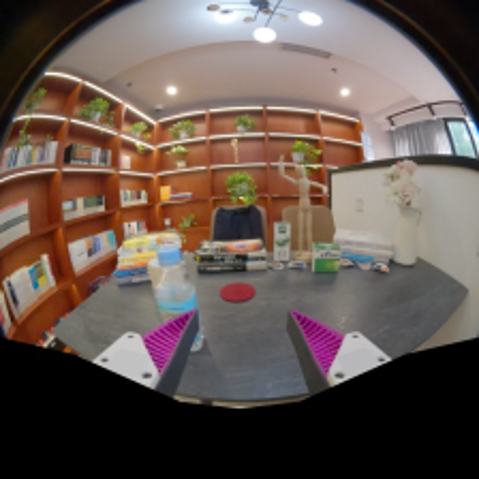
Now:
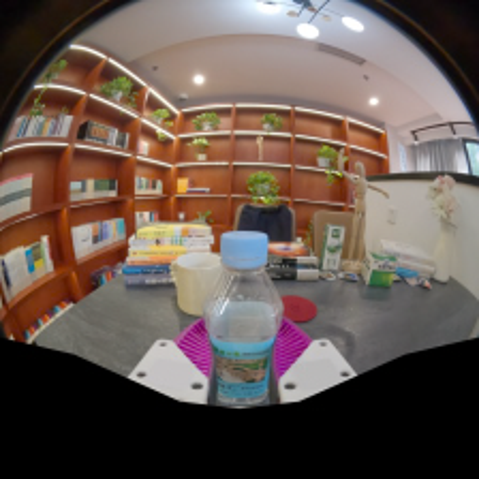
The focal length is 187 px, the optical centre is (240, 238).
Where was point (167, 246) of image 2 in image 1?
[146, 253]
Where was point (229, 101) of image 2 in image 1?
[203, 107]
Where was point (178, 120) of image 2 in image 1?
[156, 131]
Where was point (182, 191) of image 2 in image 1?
[166, 198]
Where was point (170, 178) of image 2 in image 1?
[153, 187]
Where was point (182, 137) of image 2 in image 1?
[161, 147]
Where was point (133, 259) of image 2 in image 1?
[122, 265]
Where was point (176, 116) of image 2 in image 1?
[153, 127]
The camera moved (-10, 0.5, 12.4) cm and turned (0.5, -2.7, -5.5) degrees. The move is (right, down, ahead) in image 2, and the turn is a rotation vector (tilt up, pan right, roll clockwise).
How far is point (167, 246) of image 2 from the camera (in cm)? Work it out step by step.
Same point in image 1: (146, 253)
Lens distortion: too large to triangulate
Depth ≈ 43.5 cm
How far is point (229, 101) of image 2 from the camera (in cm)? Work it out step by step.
Same point in image 1: (203, 107)
Lens distortion: too large to triangulate
Depth ≈ 206.9 cm
